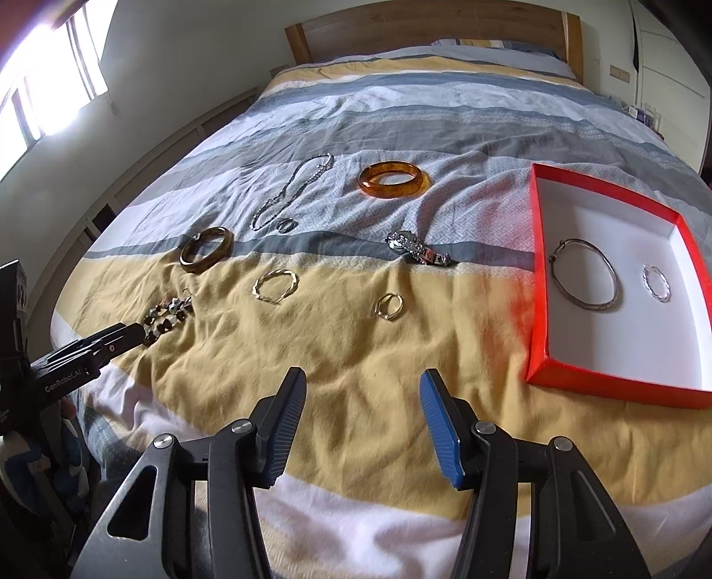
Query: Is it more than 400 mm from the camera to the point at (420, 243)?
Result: no
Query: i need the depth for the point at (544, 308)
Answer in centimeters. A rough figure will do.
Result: 13 cm
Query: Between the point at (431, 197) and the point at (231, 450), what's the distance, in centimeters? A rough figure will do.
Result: 27 cm
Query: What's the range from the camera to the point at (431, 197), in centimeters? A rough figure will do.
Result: 26 cm
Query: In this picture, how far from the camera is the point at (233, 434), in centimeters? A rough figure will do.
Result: 7 cm
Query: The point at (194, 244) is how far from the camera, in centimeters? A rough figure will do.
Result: 31 cm
